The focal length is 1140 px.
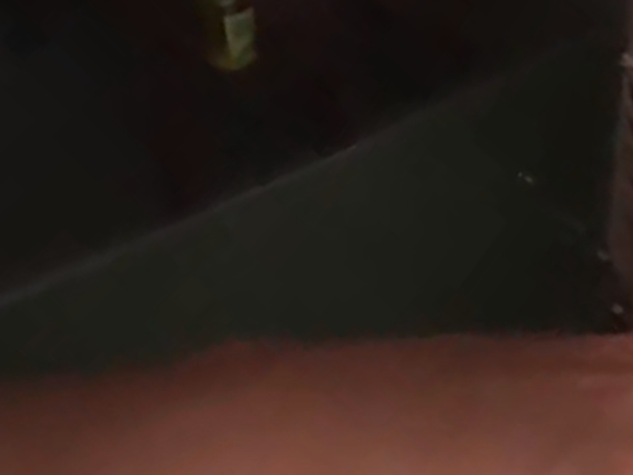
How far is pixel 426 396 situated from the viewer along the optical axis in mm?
241

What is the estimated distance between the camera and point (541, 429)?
0.229 metres

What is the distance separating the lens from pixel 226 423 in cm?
24.6

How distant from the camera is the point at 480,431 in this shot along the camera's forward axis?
0.759 ft
